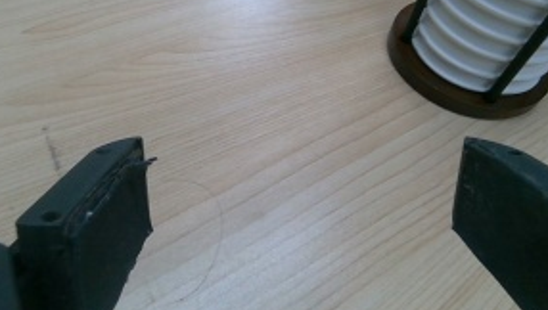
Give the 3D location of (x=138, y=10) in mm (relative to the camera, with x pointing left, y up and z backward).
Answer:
(91, 98, -273)

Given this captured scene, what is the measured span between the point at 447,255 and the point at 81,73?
8.65 inches

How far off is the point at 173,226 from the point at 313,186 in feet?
0.237

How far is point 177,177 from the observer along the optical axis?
0.207 meters

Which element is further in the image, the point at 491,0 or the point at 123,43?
the point at 123,43

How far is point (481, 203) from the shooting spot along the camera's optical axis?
9.2 cm

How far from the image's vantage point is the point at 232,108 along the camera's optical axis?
237 mm

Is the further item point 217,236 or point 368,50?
point 368,50

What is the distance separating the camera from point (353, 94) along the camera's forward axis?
0.836 ft

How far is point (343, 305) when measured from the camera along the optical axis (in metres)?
0.184

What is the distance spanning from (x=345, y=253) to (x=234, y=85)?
11.6 centimetres

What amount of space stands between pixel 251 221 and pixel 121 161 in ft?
0.398

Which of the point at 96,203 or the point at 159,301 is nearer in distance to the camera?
the point at 96,203

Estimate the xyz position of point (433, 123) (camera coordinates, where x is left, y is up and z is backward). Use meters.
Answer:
(-0.095, 0.019, -0.251)

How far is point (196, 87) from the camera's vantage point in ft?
0.795

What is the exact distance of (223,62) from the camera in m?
0.256

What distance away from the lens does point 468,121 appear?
0.255 m
